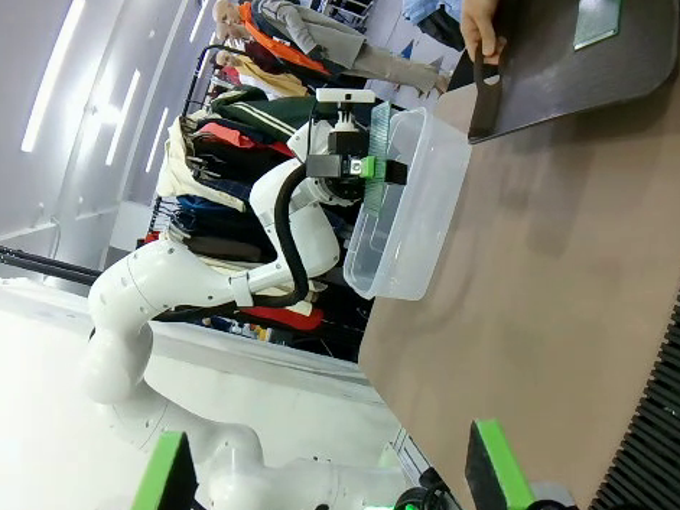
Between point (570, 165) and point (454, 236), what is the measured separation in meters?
0.285

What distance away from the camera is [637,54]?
1.438ft

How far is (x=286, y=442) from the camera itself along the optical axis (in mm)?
1946

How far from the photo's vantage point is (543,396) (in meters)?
0.517

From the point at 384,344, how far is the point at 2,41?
85.11 inches

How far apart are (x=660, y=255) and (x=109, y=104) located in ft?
13.362

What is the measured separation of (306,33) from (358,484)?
245.1 cm

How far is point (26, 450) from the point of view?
59.35 inches

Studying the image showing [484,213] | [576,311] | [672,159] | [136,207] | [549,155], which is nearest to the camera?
[672,159]

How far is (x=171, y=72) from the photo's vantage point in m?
4.909

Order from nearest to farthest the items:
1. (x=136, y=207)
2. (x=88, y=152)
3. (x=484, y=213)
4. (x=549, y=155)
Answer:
1. (x=549, y=155)
2. (x=484, y=213)
3. (x=88, y=152)
4. (x=136, y=207)

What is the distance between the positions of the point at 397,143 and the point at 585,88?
505 millimetres

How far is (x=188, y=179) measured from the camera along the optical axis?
180.5cm

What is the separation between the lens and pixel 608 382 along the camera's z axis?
43.2 centimetres

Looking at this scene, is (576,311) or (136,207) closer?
(576,311)

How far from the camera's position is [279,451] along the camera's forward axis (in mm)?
1941

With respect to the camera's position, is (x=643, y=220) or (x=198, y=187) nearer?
(x=643, y=220)

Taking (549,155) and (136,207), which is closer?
(549,155)

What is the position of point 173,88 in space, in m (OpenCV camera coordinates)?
(-1.742, -1.781, 5.178)

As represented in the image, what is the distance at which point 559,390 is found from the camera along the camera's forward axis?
495mm

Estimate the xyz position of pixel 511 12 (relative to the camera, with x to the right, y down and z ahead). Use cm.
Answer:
(27.1, -38.4, 73.6)

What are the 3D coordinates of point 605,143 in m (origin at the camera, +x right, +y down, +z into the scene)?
(0.297, -0.127, 0.527)

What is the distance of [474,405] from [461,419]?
3.2 cm
